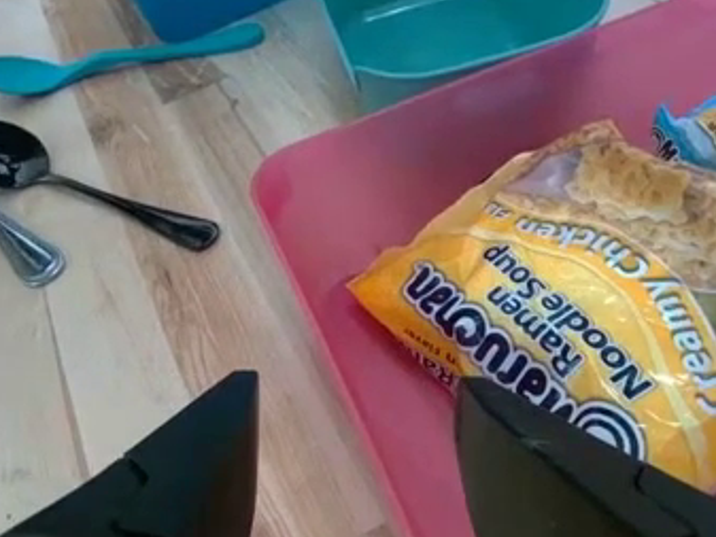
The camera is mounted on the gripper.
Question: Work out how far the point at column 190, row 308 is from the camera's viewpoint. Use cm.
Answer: It's 28.5 centimetres away.

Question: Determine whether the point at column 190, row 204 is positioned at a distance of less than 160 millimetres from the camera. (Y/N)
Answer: N

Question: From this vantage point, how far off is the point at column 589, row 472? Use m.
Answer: It's 0.073 metres away.

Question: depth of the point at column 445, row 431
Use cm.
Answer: Looks like 23.5 centimetres.

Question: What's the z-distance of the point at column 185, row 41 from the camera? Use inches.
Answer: It's about 16.4 inches away.

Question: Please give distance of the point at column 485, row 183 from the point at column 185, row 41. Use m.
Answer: approx 0.238 metres

